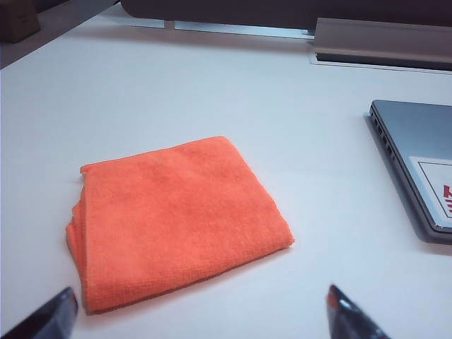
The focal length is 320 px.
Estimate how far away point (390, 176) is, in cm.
33.7
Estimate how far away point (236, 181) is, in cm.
29.6
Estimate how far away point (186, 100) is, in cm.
45.9
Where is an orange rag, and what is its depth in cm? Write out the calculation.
Pixel: (176, 219)
Opposite edges: (68, 246), (263, 187)
Size in the image = √((263 − 68)² + (246 − 187)²) = 204 px
Real size ≈ 16.5 cm
Depth = focal length × real size / size in the image = 320 × 16.5 / 204 = 25.9 cm
